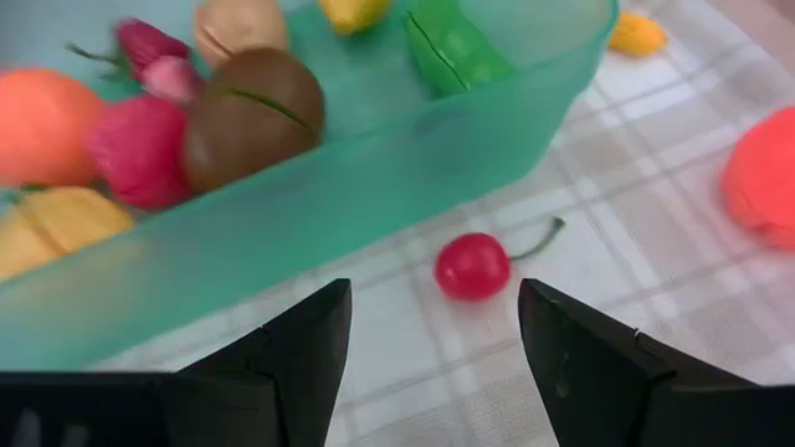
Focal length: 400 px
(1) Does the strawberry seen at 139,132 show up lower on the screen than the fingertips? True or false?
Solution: false
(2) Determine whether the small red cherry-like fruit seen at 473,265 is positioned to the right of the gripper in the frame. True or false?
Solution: true
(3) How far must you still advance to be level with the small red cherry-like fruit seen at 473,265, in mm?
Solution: roughly 25 mm
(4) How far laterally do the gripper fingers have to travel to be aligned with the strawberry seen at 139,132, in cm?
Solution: 11.1 cm to the left
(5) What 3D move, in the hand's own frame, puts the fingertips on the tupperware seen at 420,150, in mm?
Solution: 5 mm to the left, 36 mm up and 22 mm forward
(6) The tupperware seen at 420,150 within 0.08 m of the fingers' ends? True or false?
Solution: true
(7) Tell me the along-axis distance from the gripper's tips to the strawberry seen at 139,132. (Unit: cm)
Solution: roughly 6.1 cm
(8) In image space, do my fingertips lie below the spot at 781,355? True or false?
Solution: false
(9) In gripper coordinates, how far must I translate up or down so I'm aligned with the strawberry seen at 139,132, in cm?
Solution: 3.7 cm up
